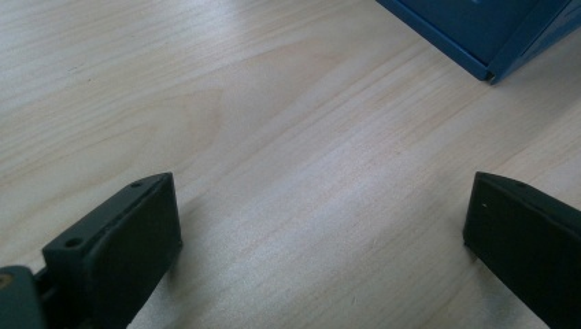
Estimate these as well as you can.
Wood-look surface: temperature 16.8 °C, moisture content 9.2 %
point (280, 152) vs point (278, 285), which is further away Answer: point (280, 152)
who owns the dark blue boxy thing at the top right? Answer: Can't tell who owns it from the photo.
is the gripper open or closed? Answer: The gripper is open.
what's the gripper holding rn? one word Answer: Nothing
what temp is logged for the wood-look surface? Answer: The surface temperature is logged as 16.8 °C.
